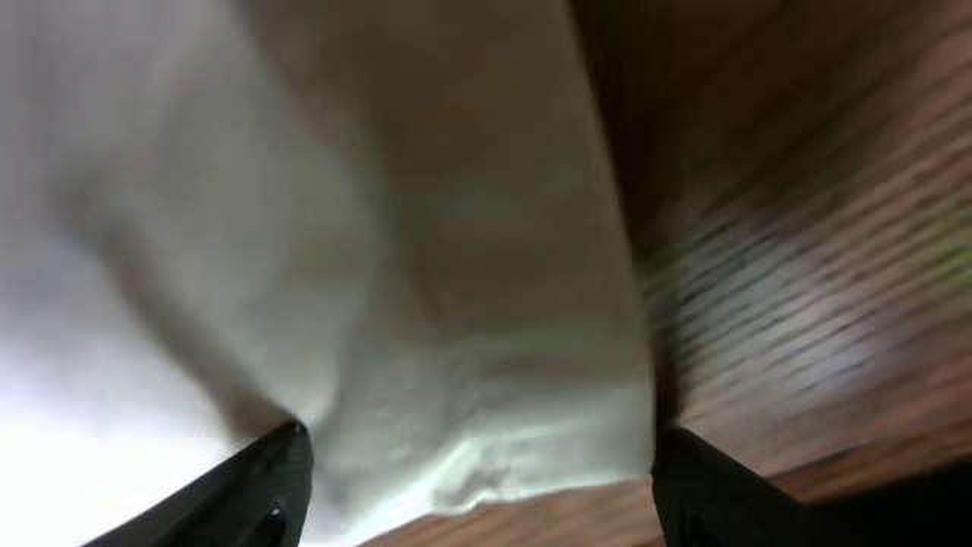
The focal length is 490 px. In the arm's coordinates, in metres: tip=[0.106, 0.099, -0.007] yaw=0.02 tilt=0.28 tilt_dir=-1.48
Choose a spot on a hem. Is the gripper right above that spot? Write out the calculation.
Hem: at (559, 465)
Going straight down, the gripper lands at: (480, 439)
Error right in the picture ≈ 0.016 m
Error up in the picture ≈ -0.008 m
Picture right, in the arm's axes = (cos(yaw), sin(yaw)) = (cos(0.02), sin(0.02)) = (1.000, 0.020)
Picture up, in the arm's axes = (-sin(yaw), cos(yaw)) = (-0.020, 1.000)
Move = error right * picture right + error up * picture up = 0.016 * (1.000, 0.020) + (-0.008) * (-0.020, 1.000) = (0.016, -0.008) m
Target = tip + move = (0.106, 0.099) + (0.016, -0.008) = (0.122, 0.091) m
Distance to move = sqrt(0.016^2 + (-0.008)^2) = 0.018 m
Lined up (within 0.02 m)? 0.018 < 0.02, so yes
